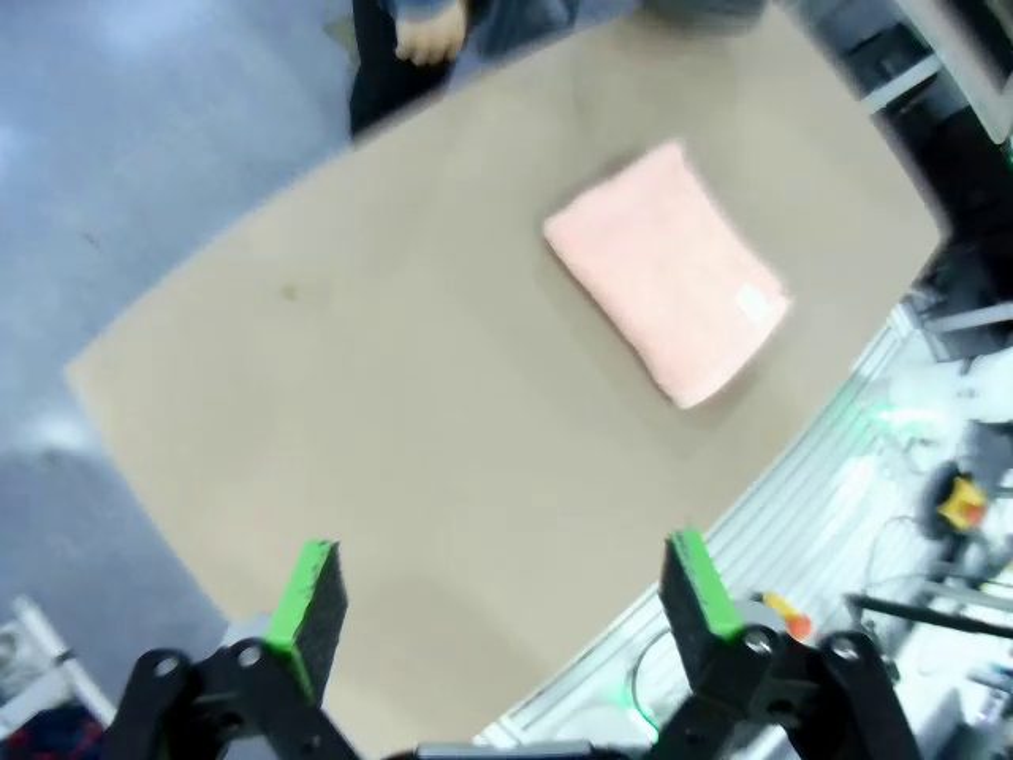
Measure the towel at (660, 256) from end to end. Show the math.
Physical span ~ 24.8 cm
Edge pixels: (605, 182), (741, 365)
Span in the image = sqrt((741 - 605)**2 + (365 - 182)**2) = 228 px
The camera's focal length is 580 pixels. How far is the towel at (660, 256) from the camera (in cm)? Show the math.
Depth = focal length * physical span / span in the image = 580 * 24.8 / 228 = 63.1 cm
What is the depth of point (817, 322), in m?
0.702
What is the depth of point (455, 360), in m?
0.593
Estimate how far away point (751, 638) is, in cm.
9.9
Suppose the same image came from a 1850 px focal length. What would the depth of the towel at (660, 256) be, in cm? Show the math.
Depth = focal length * physical span / span in the image = 1850 * 24.8 / 228 = 201.2 cm
